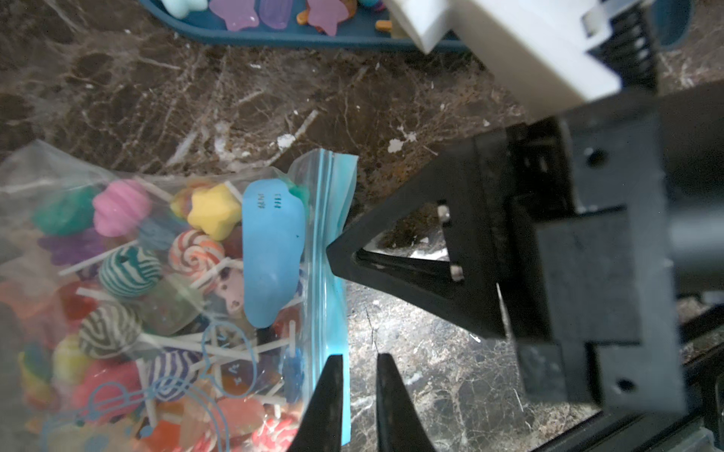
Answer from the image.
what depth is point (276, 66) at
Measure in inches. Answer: Its depth is about 5.3 in.
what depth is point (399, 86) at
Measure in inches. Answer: Its depth is about 6.0 in.
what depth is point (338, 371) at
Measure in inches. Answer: Its depth is about 3.3 in.
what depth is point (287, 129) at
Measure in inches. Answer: Its depth is about 5.4 in.
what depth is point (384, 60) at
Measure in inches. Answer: Its depth is about 5.9 in.
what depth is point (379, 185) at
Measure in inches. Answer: Its depth is about 5.9 in.
